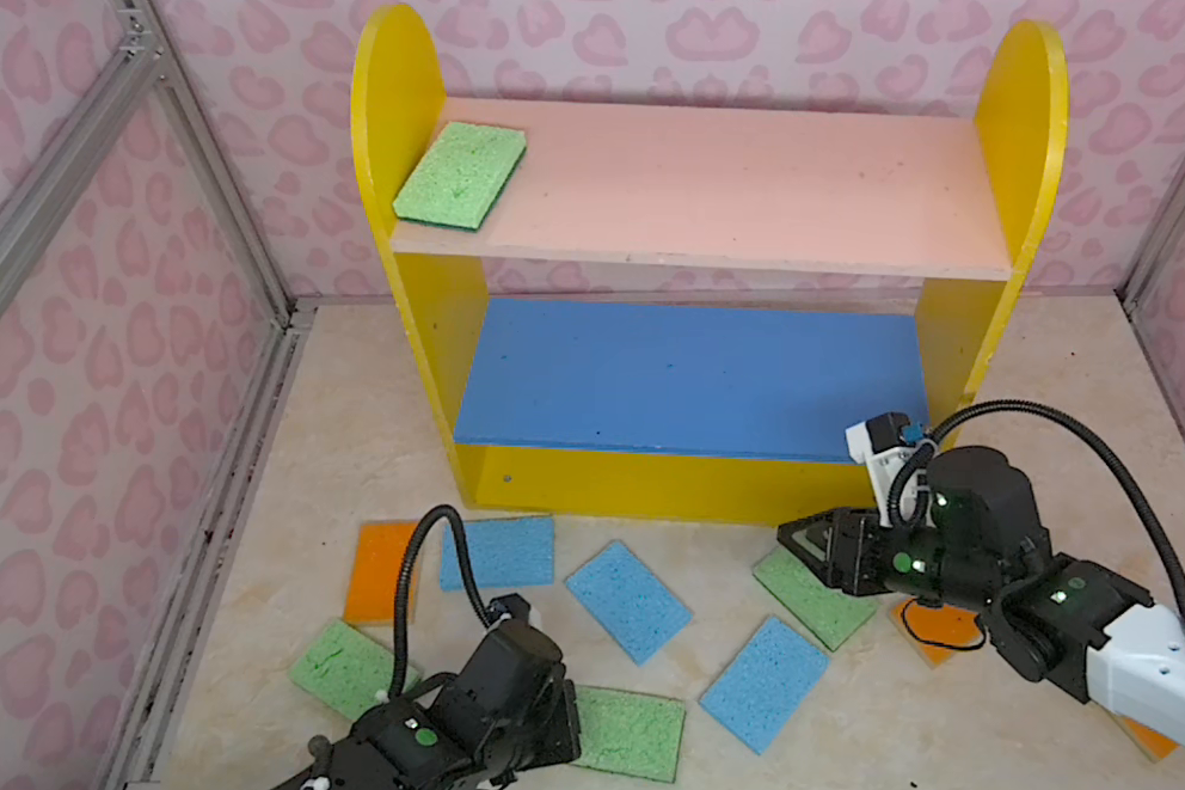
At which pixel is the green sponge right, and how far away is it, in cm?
(829, 616), 91.6 cm
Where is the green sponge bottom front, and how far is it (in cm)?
(622, 732), 84.4 cm
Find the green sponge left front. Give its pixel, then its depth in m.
(462, 176), 0.727 m
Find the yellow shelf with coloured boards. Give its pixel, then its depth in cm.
(566, 140), 103.4 cm
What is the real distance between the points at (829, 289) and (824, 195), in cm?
53.4
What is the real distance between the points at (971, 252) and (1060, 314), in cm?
58.9
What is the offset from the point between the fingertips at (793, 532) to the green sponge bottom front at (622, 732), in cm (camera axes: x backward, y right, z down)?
-4.2, -15.5, 19.6
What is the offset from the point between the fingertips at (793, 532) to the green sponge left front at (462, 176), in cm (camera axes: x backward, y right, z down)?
7.4, -28.0, -30.3
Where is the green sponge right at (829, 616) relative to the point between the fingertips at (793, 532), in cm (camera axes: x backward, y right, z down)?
-11.5, 5.4, 10.6
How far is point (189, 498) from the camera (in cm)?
106.5
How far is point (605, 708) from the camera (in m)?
0.86
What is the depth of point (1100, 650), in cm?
55.5
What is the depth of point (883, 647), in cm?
91.3
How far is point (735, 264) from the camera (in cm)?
70.7
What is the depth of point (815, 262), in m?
0.69
